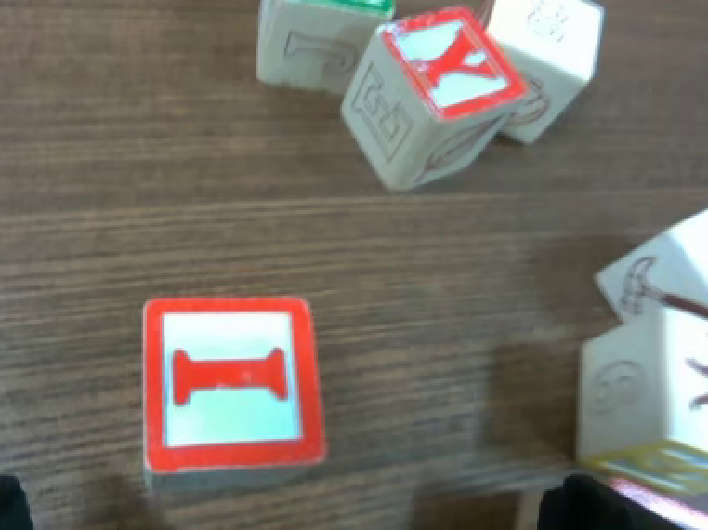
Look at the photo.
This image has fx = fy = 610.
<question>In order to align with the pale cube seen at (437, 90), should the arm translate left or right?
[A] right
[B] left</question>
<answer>[A]</answer>
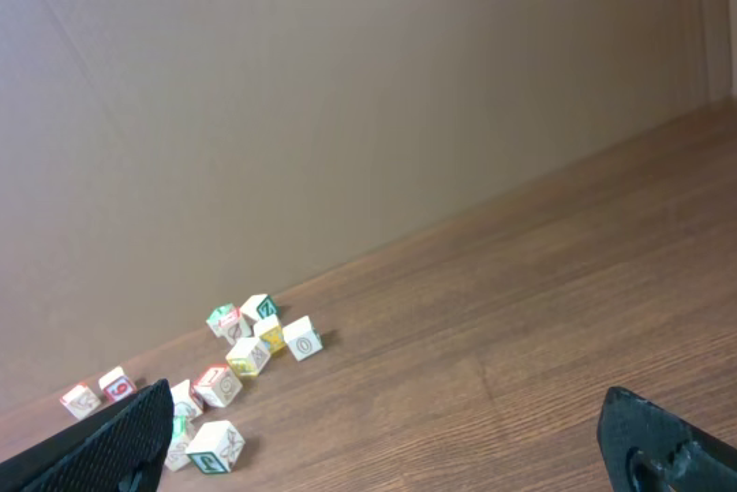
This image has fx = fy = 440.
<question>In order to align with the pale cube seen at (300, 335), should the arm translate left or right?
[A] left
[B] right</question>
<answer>[A]</answer>
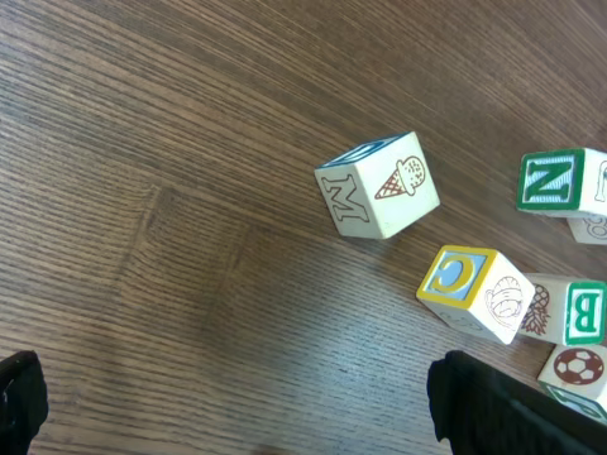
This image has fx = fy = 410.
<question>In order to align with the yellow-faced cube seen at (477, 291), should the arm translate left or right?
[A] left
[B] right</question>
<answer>[B]</answer>
